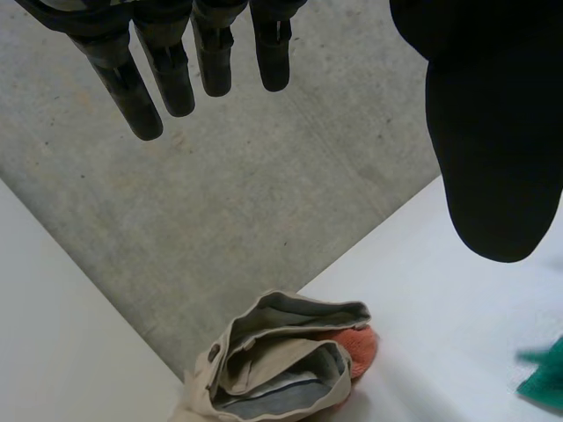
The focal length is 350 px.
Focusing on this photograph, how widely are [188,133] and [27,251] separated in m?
0.363

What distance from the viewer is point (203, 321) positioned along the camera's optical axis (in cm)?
74.0

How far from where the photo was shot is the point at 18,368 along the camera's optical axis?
430 mm

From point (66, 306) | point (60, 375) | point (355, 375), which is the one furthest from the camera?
point (66, 306)

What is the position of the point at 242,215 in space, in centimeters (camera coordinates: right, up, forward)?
(-8.5, -0.4, 73.4)

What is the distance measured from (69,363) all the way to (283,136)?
549 millimetres

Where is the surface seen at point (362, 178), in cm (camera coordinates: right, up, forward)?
(17.7, 7.7, 75.9)

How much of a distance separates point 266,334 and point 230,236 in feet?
1.302

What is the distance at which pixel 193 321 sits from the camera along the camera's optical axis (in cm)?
73.8

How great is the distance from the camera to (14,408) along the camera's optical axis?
393 millimetres

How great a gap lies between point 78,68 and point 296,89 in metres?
0.437

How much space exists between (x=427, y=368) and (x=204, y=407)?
8.01 inches

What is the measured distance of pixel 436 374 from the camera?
0.304 m

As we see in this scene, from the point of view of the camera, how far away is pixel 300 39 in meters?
0.725

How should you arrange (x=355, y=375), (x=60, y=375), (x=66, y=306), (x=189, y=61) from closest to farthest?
(x=355, y=375) → (x=60, y=375) → (x=66, y=306) → (x=189, y=61)

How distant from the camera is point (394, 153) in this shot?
763 millimetres

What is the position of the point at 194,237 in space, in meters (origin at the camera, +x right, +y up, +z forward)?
(-0.184, -0.050, 0.727)

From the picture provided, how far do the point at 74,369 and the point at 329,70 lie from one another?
2.341 ft

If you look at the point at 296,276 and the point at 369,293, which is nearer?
the point at 369,293

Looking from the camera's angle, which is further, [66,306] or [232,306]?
[232,306]

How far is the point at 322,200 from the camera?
2.466ft

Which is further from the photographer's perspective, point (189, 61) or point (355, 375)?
point (189, 61)

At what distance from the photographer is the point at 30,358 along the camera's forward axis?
454 mm
